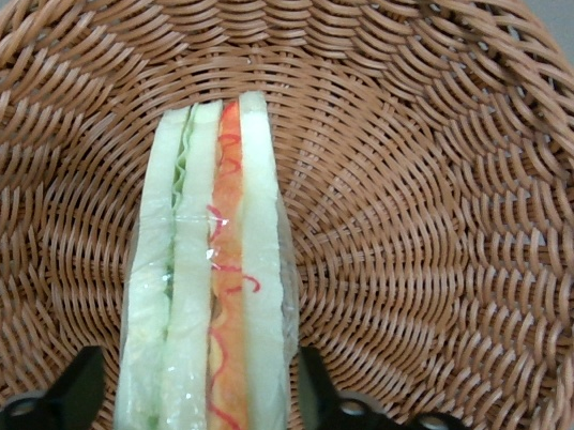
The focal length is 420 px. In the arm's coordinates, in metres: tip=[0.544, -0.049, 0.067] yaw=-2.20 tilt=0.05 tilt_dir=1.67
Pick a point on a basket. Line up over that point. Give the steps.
Basket: at (423, 180)
Spot straight below the gripper: (203, 360)
Gap right in the picture: about 0.101 m
Gap up in the picture: about 0.066 m
Picture right, in the arm's axes = (cos(yaw), sin(yaw)) = (cos(-2.20), sin(-2.20)) = (-0.589, -0.808)
Picture up, in the arm's axes = (-sin(yaw), cos(yaw)) = (0.808, -0.589)
Move = gap right * picture right + gap up * picture up = 0.101 * (-0.589, -0.808) + 0.066 * (0.808, -0.589) = (-0.006, -0.120) m
Target = tip + move = (0.544, -0.049) + (-0.006, -0.120) = (0.538, -0.169) m
Length of the move = sqrt((-0.006)^2 + (-0.120)^2) = 0.120 m
Lined up already (within 0.02 m)? 0.120 >= 0.02, so no
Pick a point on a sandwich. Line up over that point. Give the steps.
Sandwich: at (209, 287)
Spot straight below the gripper: (203, 360)
Gap right in the picture: about 0.006 m
Gap up in the picture: about 0.040 m
Picture right, in the arm's axes = (cos(yaw), sin(yaw)) = (cos(-2.20), sin(-2.20)) = (-0.589, -0.808)
Picture up, in the arm's axes = (-sin(yaw), cos(yaw)) = (0.808, -0.589)
Move = gap right * picture right + gap up * picture up = 0.006 * (-0.589, -0.808) + 0.040 * (0.808, -0.589) = (0.029, -0.028) m
Target = tip + move = (0.544, -0.049) + (0.029, -0.028) = (0.573, -0.077) m
Length of the move = sqrt(0.029^2 + (-0.028)^2) = 0.040 m
Lined up already (within 0.02 m)? 0.040 >= 0.02, so no
